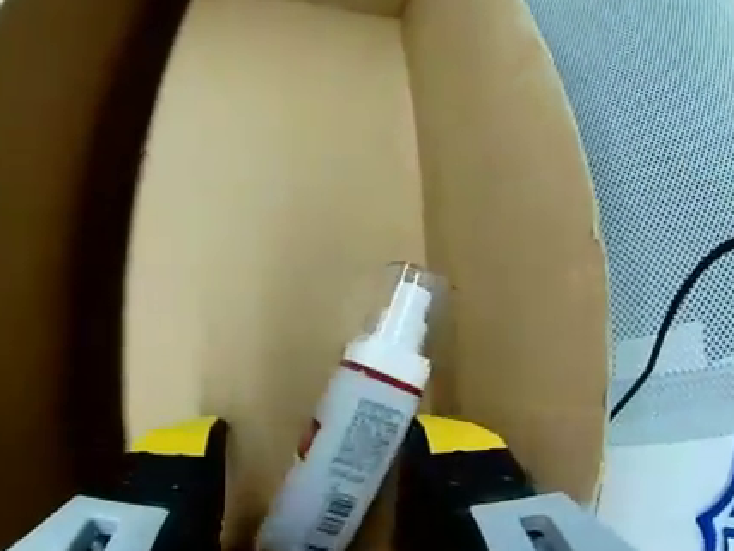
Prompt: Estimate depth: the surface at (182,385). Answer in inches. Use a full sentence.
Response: Relative to the camera, the surface at (182,385) sits at a depth of 4.6 inches.

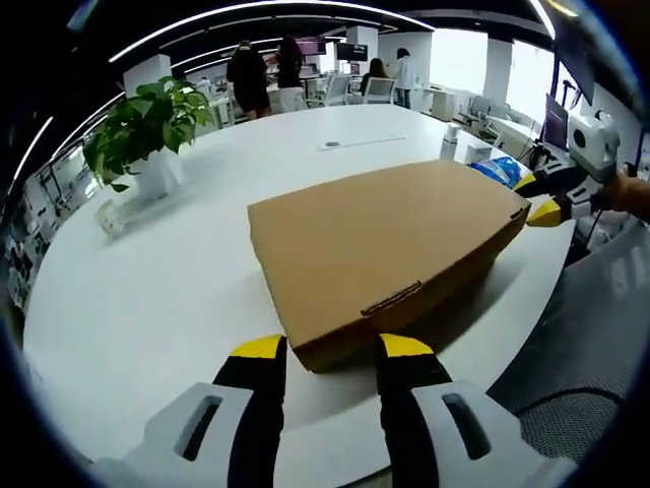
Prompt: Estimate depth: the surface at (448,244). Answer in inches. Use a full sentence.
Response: Relative to the camera, the surface at (448,244) sits at a depth of 5.3 inches.

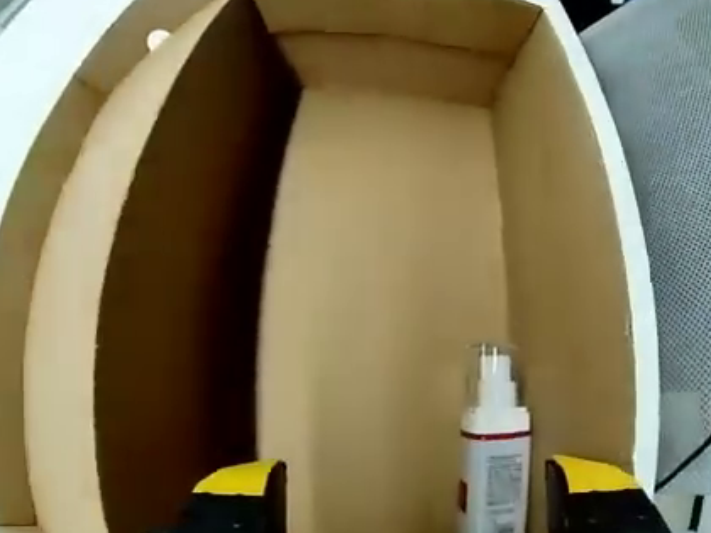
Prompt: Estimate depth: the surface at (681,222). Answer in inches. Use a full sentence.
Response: Relative to the camera, the surface at (681,222) sits at a depth of 7.4 inches.

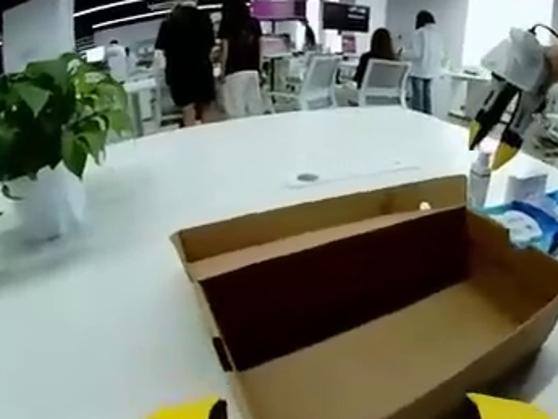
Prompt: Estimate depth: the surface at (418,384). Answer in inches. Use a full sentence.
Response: Relative to the camera, the surface at (418,384) sits at a depth of 9.4 inches.

